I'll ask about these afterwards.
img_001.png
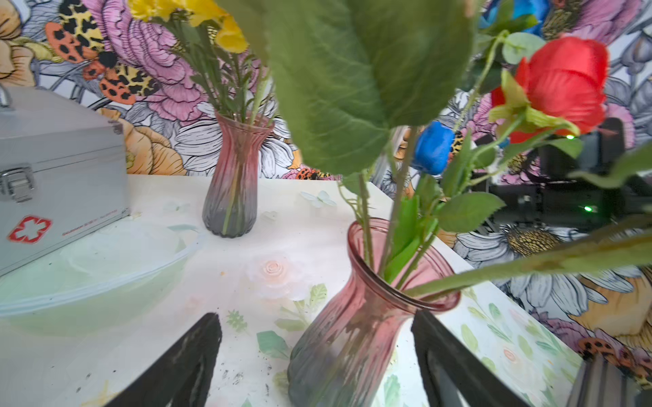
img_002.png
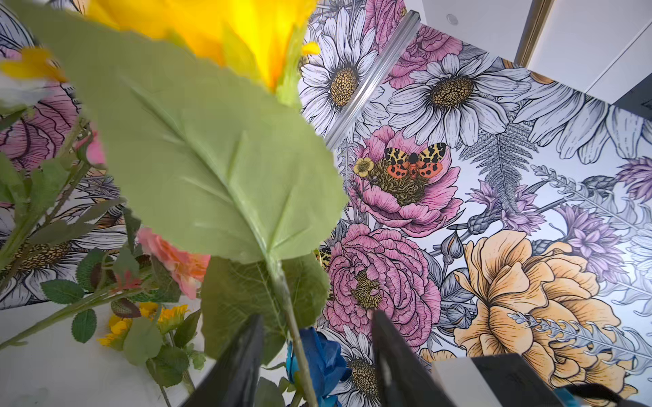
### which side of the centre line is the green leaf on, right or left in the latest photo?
Left.

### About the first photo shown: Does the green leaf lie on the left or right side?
Right.

